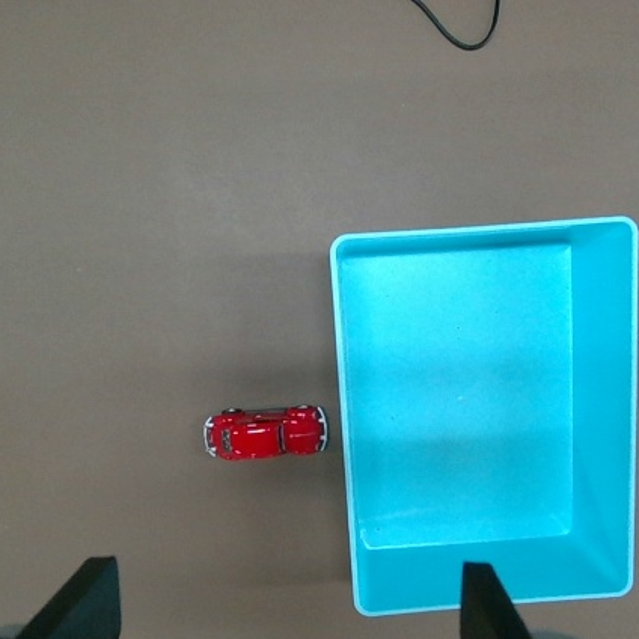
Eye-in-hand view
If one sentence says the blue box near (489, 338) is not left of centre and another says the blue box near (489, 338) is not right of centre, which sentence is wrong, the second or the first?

The second

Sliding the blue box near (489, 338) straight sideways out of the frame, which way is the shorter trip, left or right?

Right

